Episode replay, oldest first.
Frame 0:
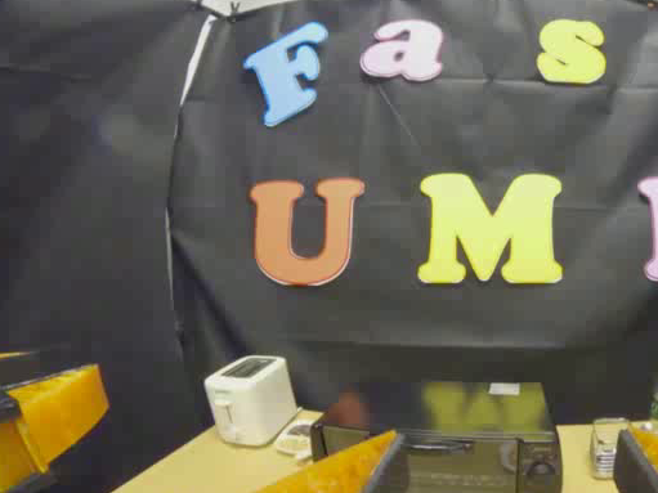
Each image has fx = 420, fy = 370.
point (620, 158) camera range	85.5 cm.
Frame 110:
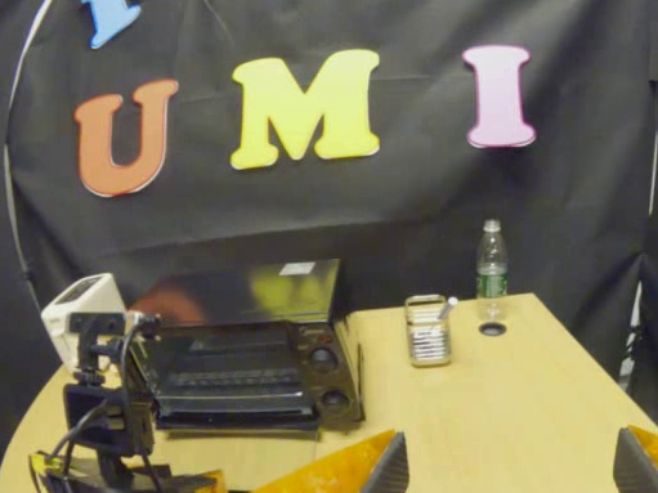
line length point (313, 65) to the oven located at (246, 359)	76.0 cm.
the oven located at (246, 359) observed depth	63.4 cm.
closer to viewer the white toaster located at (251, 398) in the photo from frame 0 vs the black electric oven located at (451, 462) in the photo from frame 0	The black electric oven.
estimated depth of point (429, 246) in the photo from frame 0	101.1 cm.
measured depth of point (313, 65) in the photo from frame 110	94.3 cm.
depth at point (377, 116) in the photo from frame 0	104.9 cm.
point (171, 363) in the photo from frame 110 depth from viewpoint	64.2 cm.
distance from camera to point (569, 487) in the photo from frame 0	50.7 cm.
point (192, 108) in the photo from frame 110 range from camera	95.6 cm.
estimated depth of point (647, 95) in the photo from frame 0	83.4 cm.
